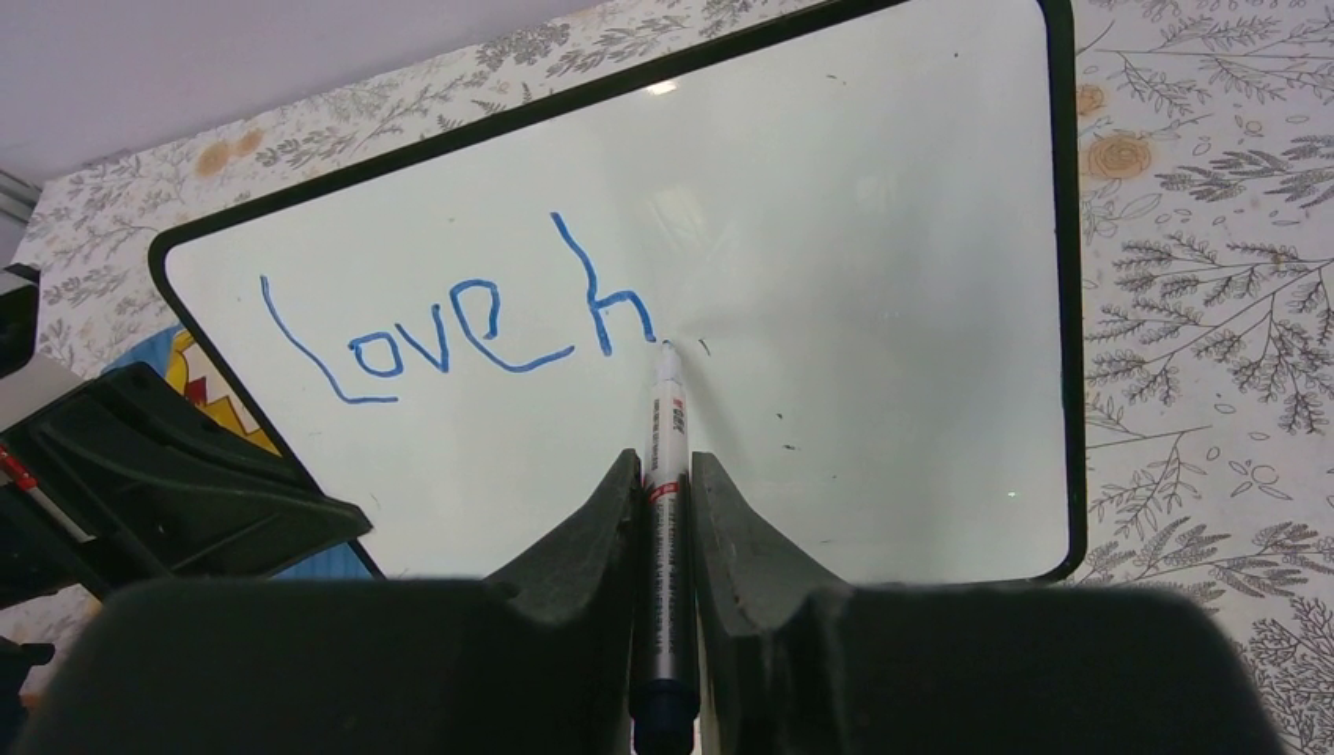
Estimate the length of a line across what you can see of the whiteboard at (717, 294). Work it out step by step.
True size ≈ 29.5 cm
Endpoints: (173, 304), (1060, 288)
Size in the image = √((1060 − 173)² + (304 − 288)²) = 887 px
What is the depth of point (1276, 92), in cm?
32.1
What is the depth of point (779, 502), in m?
0.246
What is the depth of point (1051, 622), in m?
0.033
